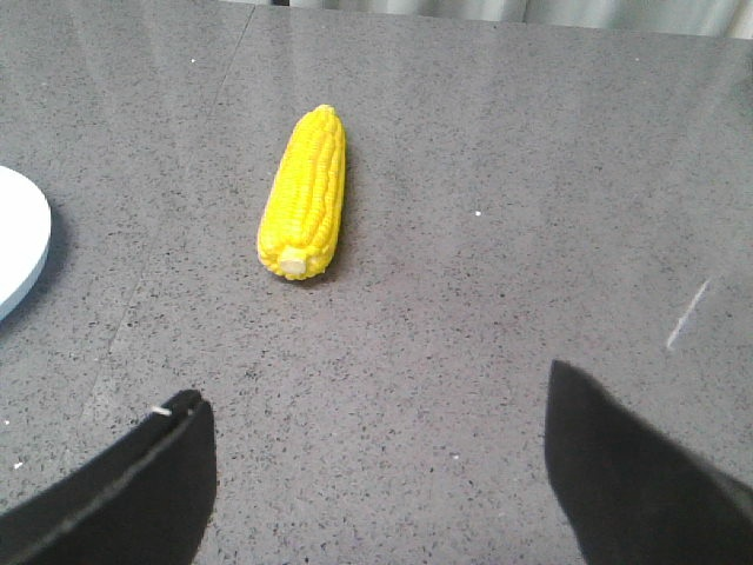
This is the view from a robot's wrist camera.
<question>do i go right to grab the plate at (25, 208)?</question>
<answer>No</answer>
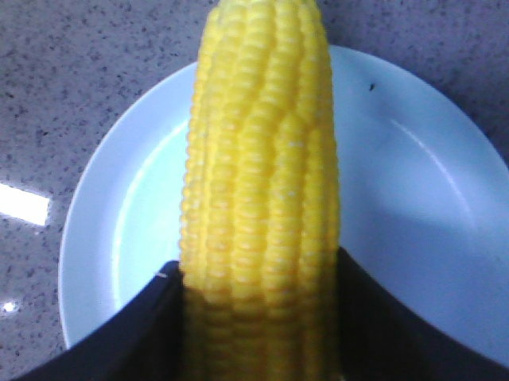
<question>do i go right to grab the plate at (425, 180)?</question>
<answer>Yes</answer>
